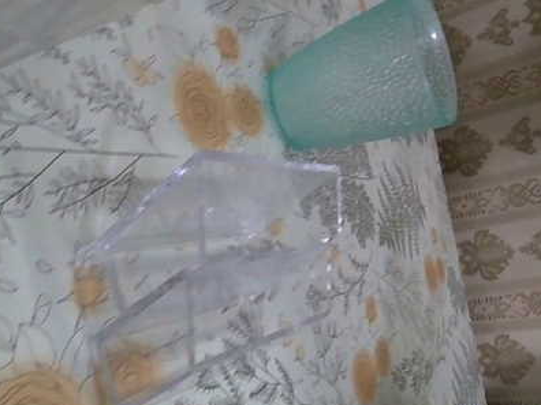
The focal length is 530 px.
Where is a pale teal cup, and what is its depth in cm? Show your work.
Pixel: (375, 79)
Opposite edges: (344, 23), (373, 140)
Size in the image = sqrt((373 - 344)**2 + (140 - 23)**2) = 121 px
Physical size ~ 6.6 cm
Distance from the camera = focal length * physical size / size in the image = 530 * 6.6 / 121 = 28.9 cm
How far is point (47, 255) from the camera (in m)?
0.183
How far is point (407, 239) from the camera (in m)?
0.511
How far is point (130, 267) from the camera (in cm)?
21.1
